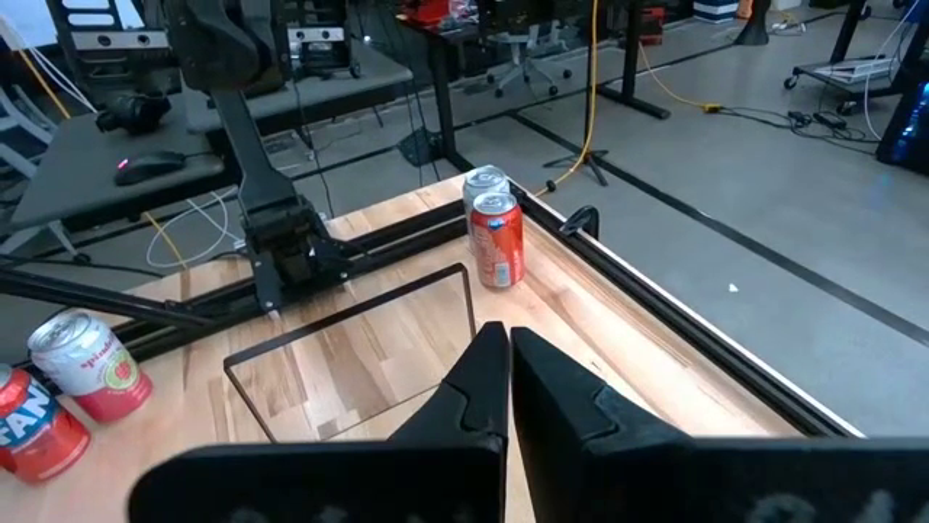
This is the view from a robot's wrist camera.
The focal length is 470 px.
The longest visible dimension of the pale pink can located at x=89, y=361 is 5 in.
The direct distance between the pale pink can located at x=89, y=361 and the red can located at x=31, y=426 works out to 3 in.
